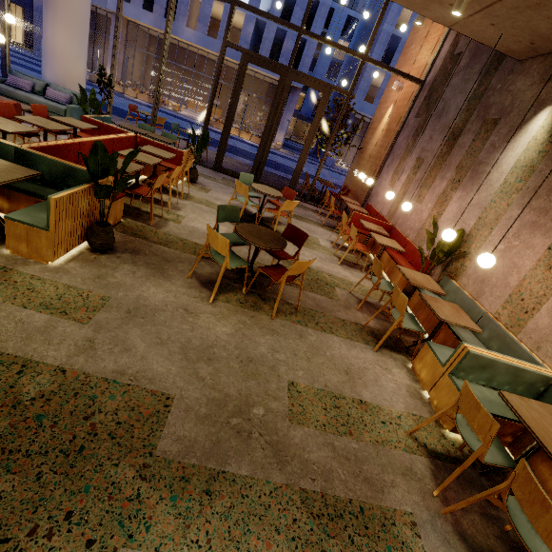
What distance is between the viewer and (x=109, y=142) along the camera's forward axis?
5945 mm

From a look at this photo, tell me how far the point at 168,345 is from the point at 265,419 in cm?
114

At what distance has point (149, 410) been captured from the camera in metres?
2.37

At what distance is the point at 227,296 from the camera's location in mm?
4065

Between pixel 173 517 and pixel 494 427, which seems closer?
pixel 173 517

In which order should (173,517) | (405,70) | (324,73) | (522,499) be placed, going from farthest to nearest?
1. (324,73)
2. (405,70)
3. (522,499)
4. (173,517)

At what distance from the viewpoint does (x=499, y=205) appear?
199 inches

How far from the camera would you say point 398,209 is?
836 centimetres

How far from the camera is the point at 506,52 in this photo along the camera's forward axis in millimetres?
5443

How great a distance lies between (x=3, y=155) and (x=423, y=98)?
1008 cm

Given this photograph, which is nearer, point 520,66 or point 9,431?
point 9,431

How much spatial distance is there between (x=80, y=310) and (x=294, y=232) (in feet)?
10.2

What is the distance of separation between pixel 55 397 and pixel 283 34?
120 ft

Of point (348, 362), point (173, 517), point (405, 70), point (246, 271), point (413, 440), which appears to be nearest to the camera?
point (173, 517)

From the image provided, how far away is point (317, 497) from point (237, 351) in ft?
4.76

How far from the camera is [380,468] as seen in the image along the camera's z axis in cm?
265

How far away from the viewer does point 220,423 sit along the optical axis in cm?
248

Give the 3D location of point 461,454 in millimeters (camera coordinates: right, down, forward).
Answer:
(1837, 1769, 3115)

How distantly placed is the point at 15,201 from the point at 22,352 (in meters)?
2.41

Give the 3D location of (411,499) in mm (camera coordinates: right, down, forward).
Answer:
(1083, 1782, 2515)

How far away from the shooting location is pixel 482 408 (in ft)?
7.99

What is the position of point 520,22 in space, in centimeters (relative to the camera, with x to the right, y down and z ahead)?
(359, -374, 441)
